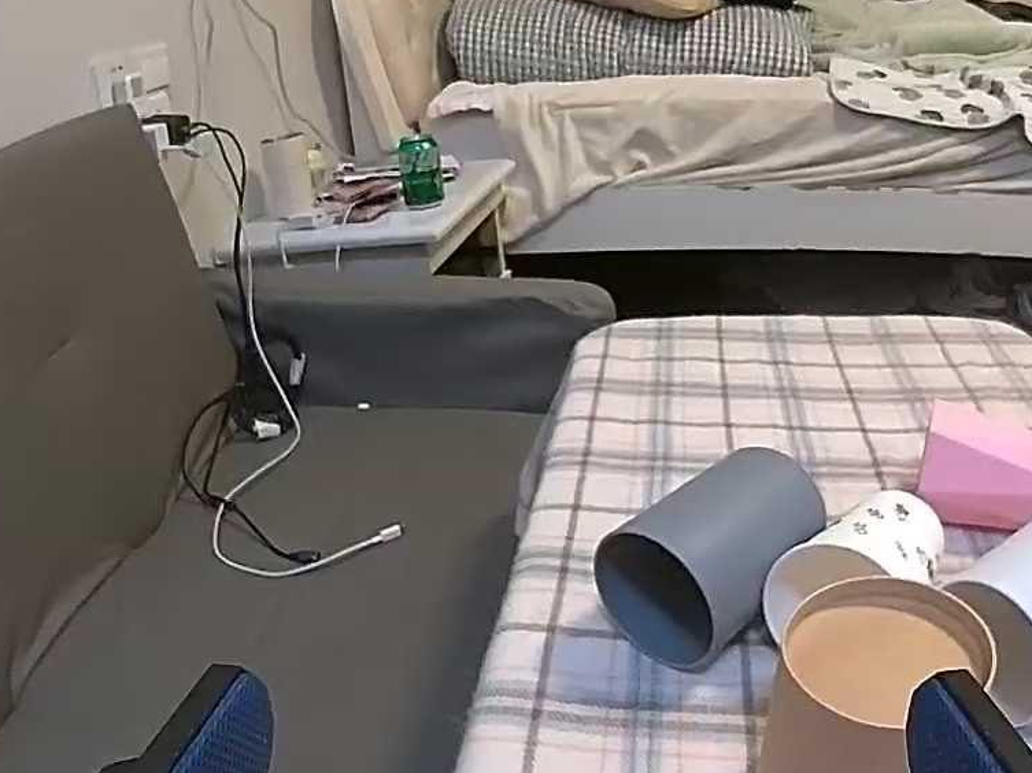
- If you number the objects in this photo along a horizontal line so that the white patterned cup at (x=872, y=548) gets a larger number than the grey cup at (x=707, y=555), do you start counting from the left or right?
- left
- Would the tan paper cup at (x=844, y=747) have a smaller row number than the white patterned cup at (x=872, y=548) in an image array where row 0 is the top?
- no
- If the camera image were flipped horizontally, on which side of the white patterned cup at (x=872, y=548) would the grey cup at (x=707, y=555) appear, right or left?
- right
- If an editor dragged the two together until they overlapped, respecting occlusion by depth, which of the pink cup at (x=1002, y=462) or the tan paper cup at (x=844, y=747) would stay fully visible?
- the tan paper cup
- If someone said the tan paper cup at (x=844, y=747) is farther from the camera than the grey cup at (x=707, y=555), would they be right or wrong?
- wrong
- Of the two sideways gaps around the pink cup at (x=1002, y=462), is the gap to the left border the smaller one?
- no
